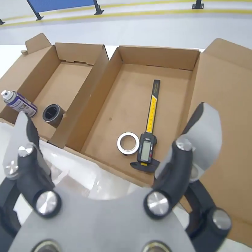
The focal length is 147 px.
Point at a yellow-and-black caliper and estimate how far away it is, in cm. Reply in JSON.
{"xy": [150, 127], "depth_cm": 33.2}
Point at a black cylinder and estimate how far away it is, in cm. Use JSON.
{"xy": [52, 114], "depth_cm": 38.1}
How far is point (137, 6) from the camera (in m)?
2.118
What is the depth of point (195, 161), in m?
0.081
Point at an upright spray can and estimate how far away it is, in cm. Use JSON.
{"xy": [17, 100], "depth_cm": 39.9}
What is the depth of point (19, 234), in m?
0.049
